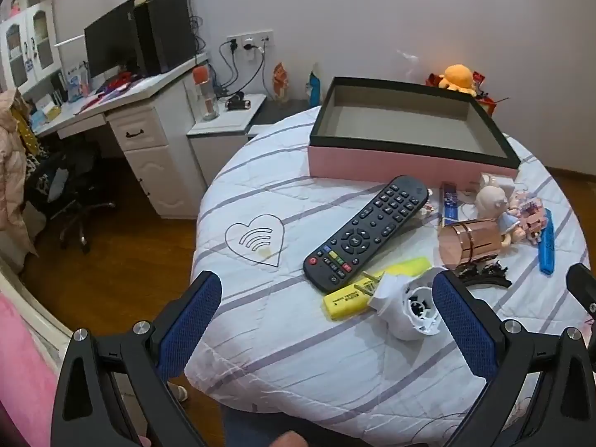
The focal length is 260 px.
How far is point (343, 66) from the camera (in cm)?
114.5
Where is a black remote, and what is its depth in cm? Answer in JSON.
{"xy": [336, 262], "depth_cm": 22.6}
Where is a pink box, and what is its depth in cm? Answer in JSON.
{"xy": [380, 131], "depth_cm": 40.3}
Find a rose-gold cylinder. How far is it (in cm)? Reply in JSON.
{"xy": [467, 241], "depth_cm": 20.3}
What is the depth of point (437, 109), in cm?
45.3
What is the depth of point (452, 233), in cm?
21.8
